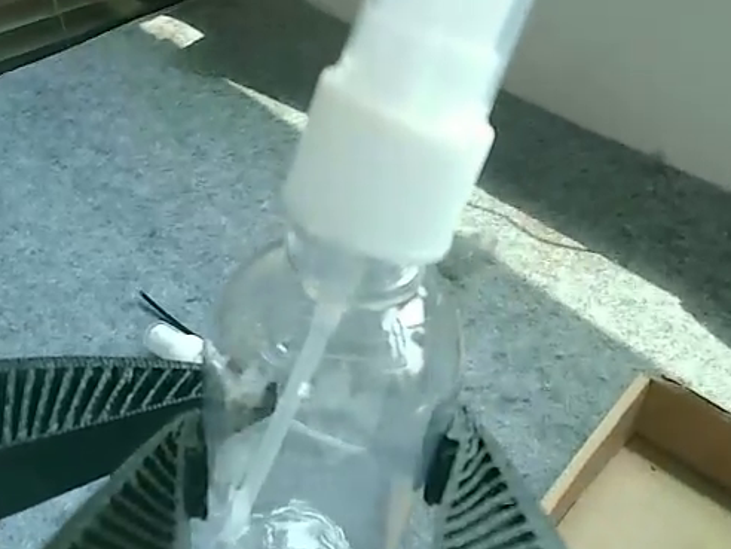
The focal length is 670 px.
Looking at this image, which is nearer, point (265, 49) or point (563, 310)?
point (563, 310)

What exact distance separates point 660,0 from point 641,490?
11.28 inches

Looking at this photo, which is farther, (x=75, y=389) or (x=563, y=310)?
(x=563, y=310)

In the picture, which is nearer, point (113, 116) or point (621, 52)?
point (621, 52)

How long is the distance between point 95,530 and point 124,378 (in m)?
0.055

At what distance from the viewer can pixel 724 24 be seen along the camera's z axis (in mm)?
394

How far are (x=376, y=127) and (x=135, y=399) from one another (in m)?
0.086

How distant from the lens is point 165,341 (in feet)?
1.126

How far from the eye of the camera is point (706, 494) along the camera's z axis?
0.297 metres

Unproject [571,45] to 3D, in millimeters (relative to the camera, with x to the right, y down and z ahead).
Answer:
(140, -155, 469)

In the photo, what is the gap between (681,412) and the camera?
29.5 cm

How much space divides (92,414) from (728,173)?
16.80 inches

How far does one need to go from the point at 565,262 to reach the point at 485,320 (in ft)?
0.221

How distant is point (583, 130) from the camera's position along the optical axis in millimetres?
489

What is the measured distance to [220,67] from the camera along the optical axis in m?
0.566

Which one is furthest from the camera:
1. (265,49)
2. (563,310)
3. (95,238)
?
(265,49)

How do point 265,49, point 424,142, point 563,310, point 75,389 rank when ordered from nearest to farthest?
point 424,142 < point 75,389 < point 563,310 < point 265,49

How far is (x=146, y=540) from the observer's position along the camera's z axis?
0.292 feet

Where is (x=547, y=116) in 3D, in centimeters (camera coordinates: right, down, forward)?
(13.3, -11.5, 50.2)

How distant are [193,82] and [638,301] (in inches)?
14.92

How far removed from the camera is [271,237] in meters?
0.421

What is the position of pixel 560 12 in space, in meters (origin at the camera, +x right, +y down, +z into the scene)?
(0.130, -0.175, 0.463)

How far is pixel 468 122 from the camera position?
8.3cm
